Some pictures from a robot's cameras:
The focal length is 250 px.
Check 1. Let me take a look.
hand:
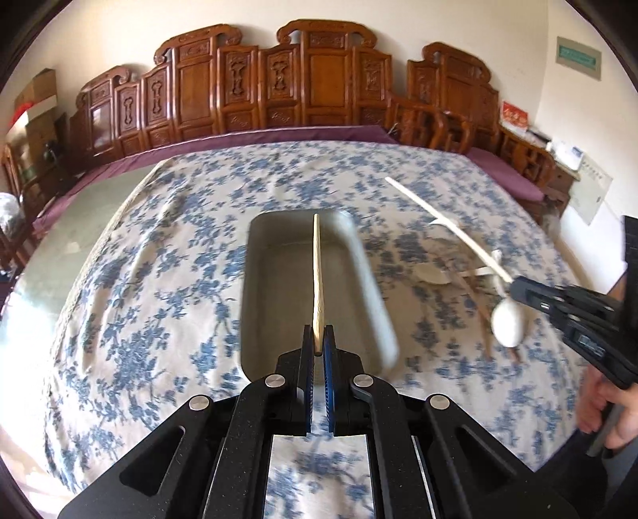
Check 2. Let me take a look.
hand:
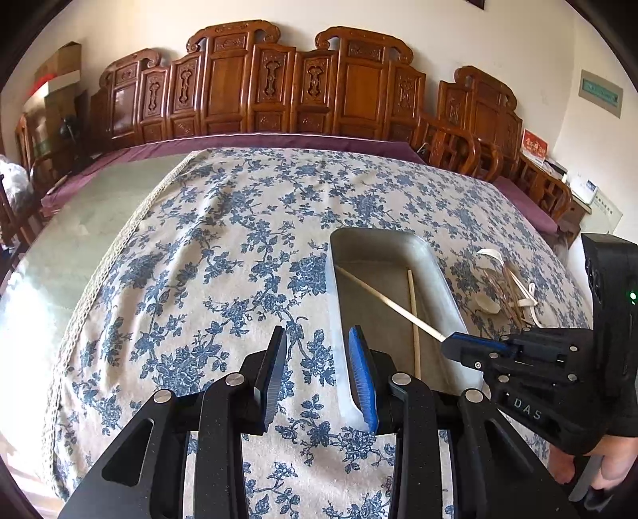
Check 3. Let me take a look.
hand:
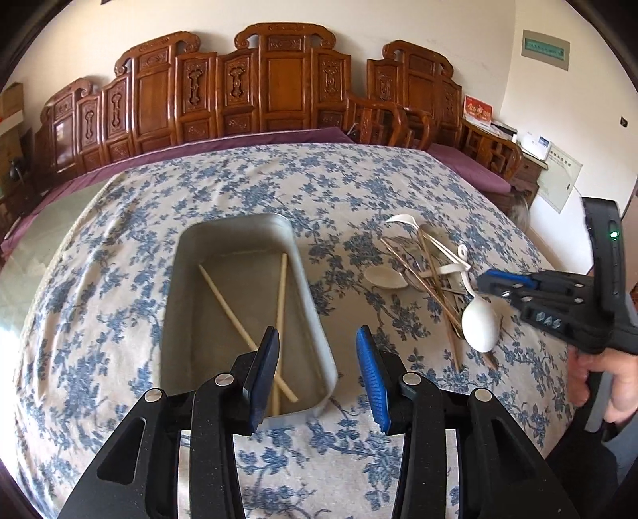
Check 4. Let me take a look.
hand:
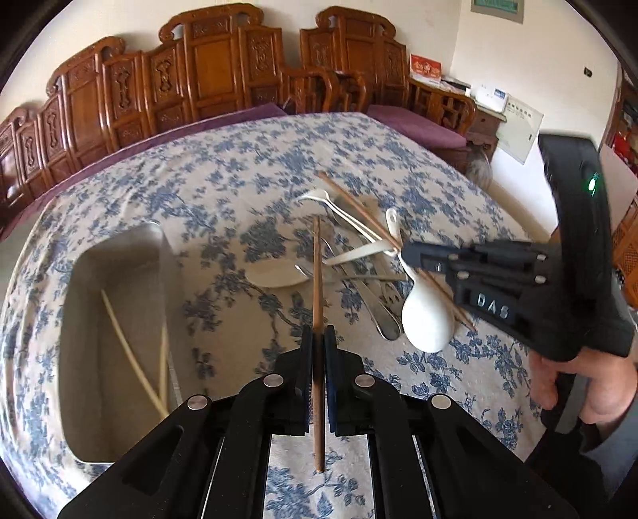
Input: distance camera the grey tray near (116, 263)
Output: 20.4 cm
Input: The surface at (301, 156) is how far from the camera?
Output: 40.3 cm
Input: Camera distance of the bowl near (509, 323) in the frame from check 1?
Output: 22.9 cm
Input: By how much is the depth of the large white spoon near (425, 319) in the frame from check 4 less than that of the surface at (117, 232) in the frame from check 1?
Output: 16.3 cm
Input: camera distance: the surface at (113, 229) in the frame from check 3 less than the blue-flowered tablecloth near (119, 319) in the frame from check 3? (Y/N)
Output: N
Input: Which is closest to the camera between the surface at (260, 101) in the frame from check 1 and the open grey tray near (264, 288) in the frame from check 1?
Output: the open grey tray near (264, 288) in the frame from check 1
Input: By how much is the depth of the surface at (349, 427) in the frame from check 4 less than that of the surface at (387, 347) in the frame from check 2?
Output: 17.3 cm
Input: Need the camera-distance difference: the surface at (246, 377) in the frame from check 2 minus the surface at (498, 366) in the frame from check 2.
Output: -3.5 cm
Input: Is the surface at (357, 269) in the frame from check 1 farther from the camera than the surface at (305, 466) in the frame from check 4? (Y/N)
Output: Y
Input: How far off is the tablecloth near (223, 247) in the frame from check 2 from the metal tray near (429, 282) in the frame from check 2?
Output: 27.0 cm
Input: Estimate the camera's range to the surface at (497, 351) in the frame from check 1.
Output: 22.7 cm
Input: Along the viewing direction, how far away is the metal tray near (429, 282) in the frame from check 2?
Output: 27.2 cm
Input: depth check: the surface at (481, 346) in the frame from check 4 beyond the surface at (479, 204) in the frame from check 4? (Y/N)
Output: N
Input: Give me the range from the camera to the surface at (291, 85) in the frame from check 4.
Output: 86.7 cm
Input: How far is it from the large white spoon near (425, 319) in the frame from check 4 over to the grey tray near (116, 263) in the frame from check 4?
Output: 31.9 cm
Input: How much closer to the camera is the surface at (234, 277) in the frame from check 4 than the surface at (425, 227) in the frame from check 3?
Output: 13.0 cm
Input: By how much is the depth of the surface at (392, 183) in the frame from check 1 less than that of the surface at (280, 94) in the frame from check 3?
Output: 53.8 cm
